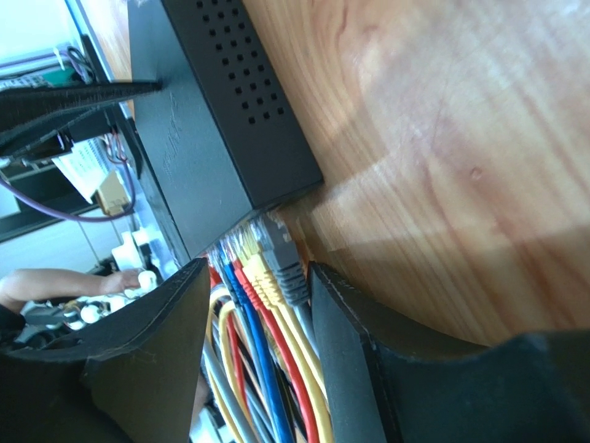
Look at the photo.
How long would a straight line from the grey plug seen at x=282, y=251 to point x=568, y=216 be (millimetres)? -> 93 mm.
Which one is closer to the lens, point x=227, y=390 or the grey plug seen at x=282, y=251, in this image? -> The grey plug seen at x=282, y=251.
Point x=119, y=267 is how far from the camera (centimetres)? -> 115.9 cm.
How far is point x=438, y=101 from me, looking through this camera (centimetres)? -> 7.6 cm.
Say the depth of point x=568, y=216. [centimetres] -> 6.4 cm.
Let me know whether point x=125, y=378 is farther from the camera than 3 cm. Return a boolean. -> True
